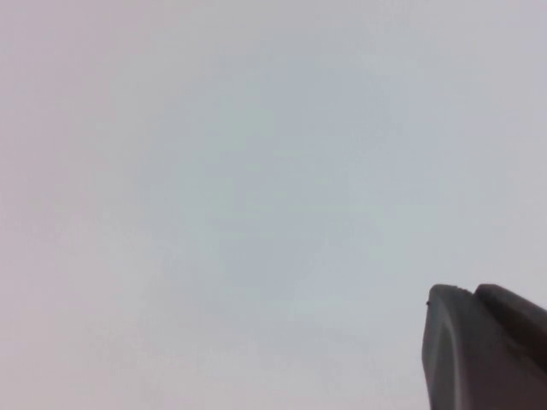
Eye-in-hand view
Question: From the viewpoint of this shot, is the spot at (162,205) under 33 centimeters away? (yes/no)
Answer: no

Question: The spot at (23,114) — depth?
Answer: 52.5 centimeters

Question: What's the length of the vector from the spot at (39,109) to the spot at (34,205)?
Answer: 9.7 centimeters

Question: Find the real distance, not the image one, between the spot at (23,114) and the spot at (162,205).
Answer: 16.5 centimeters

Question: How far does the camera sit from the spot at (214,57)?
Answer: 52.6 centimeters

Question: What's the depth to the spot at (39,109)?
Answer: 52.5 centimeters

